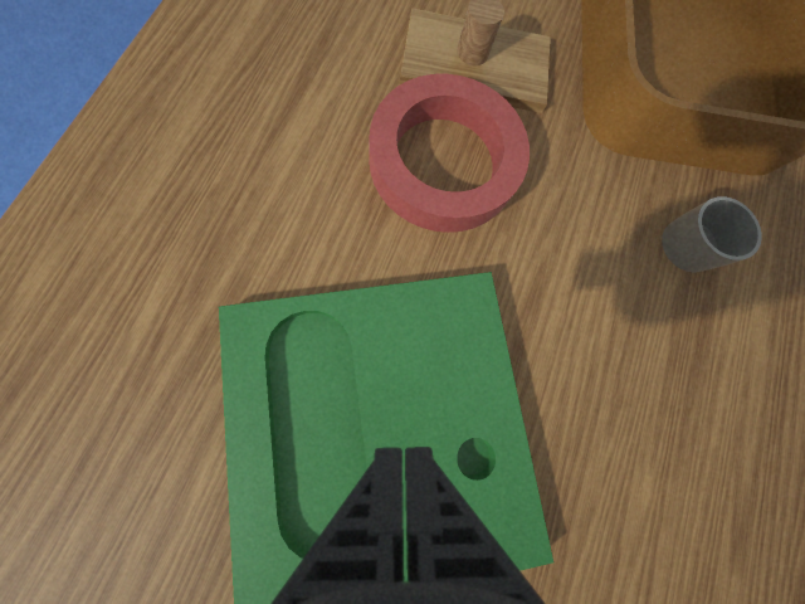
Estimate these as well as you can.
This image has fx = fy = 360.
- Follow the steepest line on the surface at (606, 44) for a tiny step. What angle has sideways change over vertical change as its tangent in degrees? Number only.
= 0
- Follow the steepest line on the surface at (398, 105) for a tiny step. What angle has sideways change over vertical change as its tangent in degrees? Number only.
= 90
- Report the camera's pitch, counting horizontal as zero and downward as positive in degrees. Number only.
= 76
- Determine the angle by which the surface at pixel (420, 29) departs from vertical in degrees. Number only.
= 90
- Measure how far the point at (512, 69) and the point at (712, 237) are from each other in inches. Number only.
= 8
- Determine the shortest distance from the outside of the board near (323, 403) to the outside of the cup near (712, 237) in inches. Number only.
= 6
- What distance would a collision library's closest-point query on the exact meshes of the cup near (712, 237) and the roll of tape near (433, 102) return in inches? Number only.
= 5
